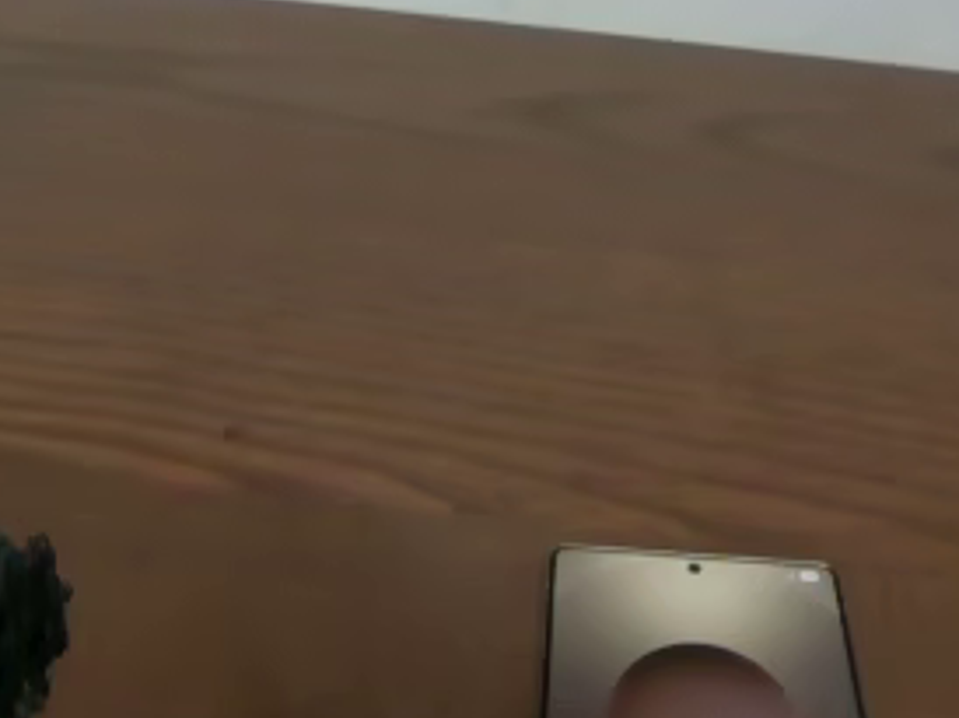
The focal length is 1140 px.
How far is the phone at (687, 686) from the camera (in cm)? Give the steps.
True span ≈ 7.5 cm
Edge pixels: (544, 686), (855, 686)
Apparent span = 855 - 544 = 311 px
Depth = focal length × true span / apparent span = 1140 × 7.5 / 311 = 27.5 cm
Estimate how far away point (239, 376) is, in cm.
35.9
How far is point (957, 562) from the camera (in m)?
0.321
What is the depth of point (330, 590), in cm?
29.3
